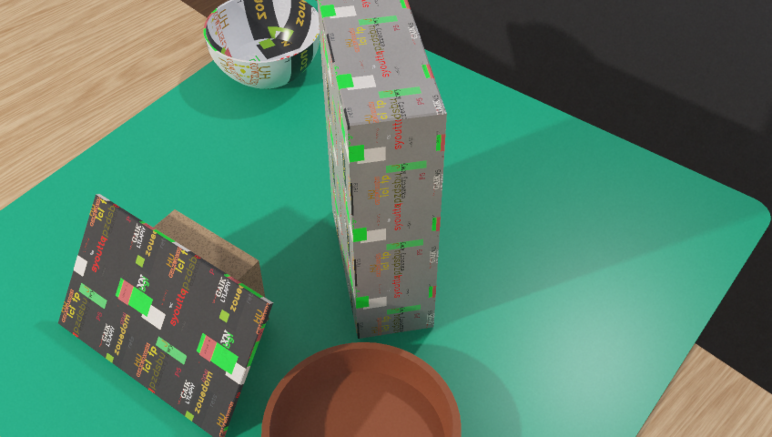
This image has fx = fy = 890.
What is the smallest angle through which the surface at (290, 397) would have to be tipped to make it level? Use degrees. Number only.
77
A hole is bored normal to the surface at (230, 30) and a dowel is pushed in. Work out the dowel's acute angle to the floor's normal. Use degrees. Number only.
64
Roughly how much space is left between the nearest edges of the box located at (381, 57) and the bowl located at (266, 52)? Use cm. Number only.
12
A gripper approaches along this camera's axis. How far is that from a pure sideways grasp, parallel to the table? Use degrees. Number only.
48
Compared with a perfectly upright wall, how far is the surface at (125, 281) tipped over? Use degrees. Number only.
37
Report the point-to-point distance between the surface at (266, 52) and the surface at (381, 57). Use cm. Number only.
28
